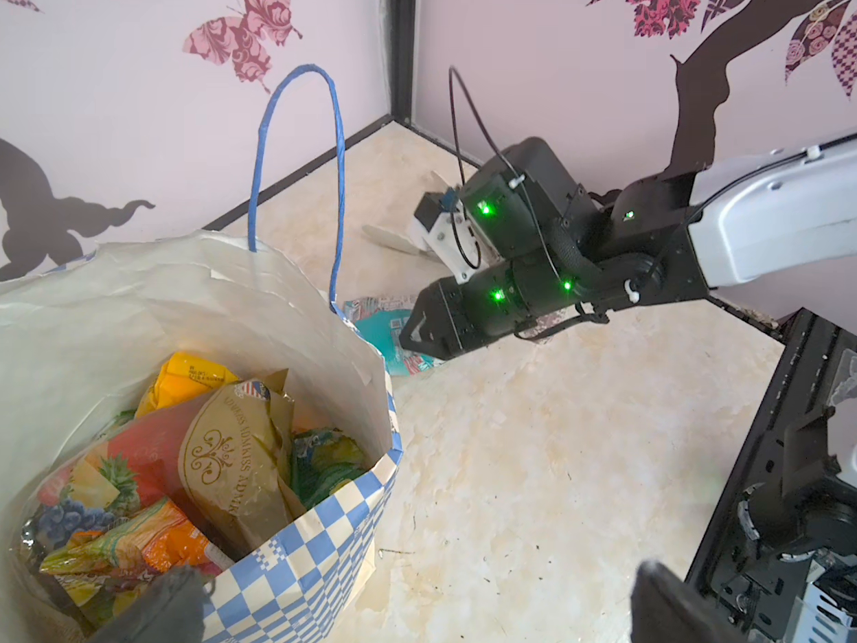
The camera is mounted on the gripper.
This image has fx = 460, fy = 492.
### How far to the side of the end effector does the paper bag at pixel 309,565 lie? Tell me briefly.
About 5.0 centimetres left.

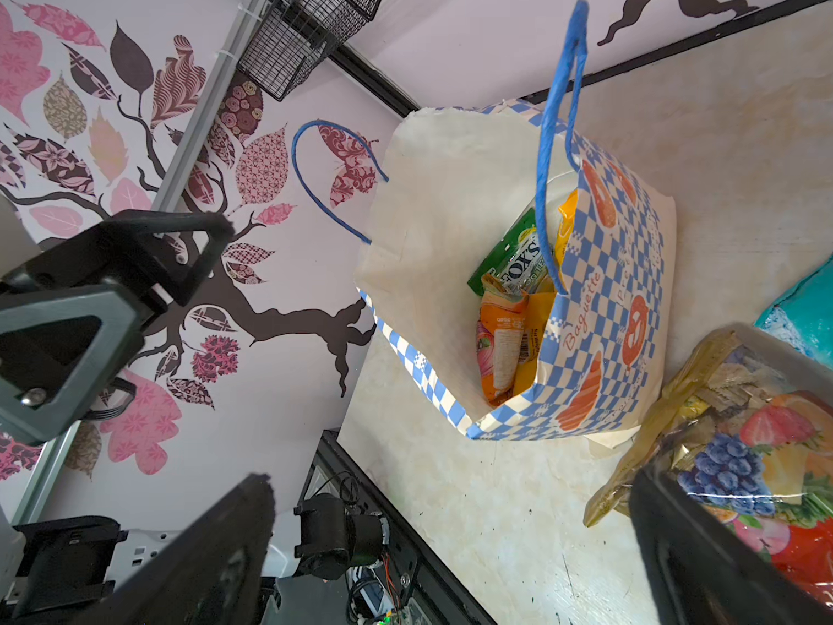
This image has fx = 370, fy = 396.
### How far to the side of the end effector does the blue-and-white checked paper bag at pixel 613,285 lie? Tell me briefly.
About 10.9 centimetres right.

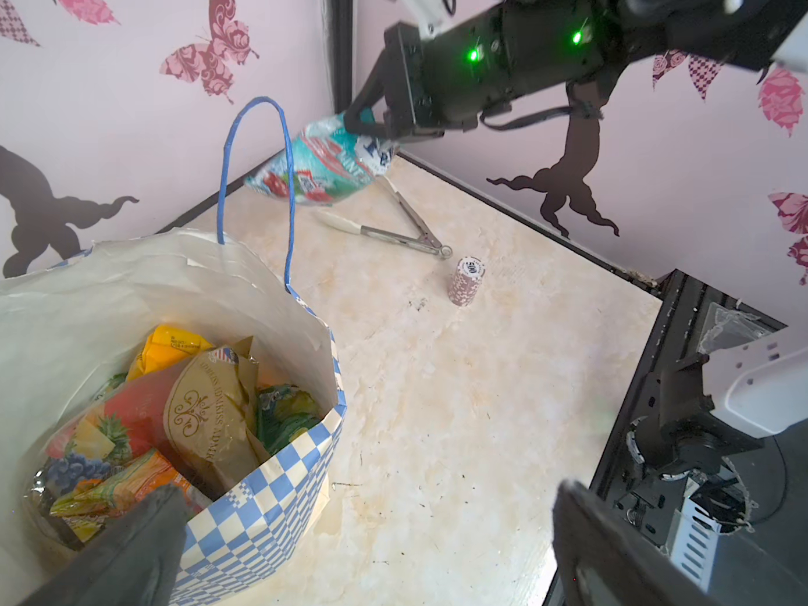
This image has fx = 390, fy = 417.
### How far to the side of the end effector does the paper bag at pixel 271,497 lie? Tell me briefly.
About 5.6 centimetres left.

